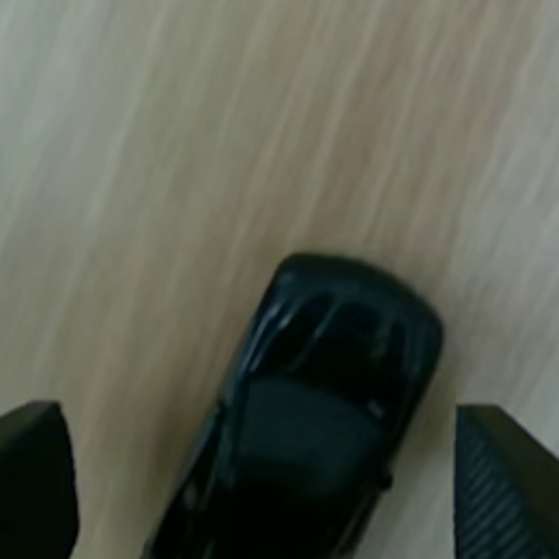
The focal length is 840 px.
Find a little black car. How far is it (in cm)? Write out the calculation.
Pixel: (287, 512)
Edges: (194, 450), (363, 530)
Size in the image = √((363 − 194)² + (530 − 450)²) = 187 px
True size ≈ 2.7 cm
Depth = focal length × true size / size in the image = 840 × 2.7 / 187 = 12.1 cm
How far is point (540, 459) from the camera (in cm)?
10.1
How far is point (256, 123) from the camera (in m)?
0.130
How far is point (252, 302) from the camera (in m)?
0.132
